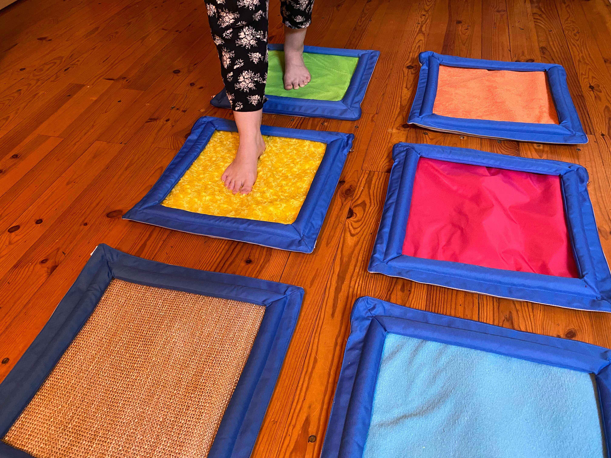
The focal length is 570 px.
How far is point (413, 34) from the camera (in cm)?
202.8
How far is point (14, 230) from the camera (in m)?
1.40
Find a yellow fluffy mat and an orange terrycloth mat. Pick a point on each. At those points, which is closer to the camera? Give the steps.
Yellow fluffy mat: at (267, 189), depth ≈ 142.6 cm
Orange terrycloth mat: at (495, 96), depth ≈ 165.0 cm
Comparison: 142.6 < 165.0
Closer to the camera: yellow fluffy mat
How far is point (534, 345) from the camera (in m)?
1.11
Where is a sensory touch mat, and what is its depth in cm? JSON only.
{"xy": [270, 197], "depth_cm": 140.7}
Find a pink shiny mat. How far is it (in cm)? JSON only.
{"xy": [489, 218], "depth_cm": 131.2}
